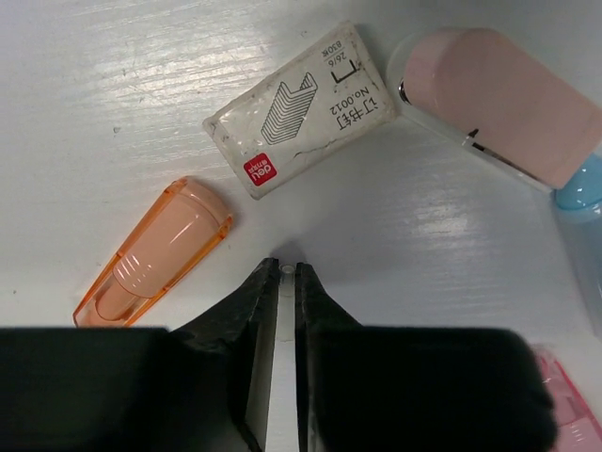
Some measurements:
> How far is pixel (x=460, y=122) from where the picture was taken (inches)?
It's 3.6 in away.
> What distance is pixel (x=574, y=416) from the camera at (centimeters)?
Close to 16.6 cm.
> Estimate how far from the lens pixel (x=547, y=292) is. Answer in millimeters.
Pixel (x=547, y=292) sits about 154 mm away.
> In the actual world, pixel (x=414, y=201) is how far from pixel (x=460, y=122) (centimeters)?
They're about 5.0 cm apart.
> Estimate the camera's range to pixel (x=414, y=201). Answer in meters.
0.139 m, roughly.
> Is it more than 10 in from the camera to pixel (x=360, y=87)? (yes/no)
No
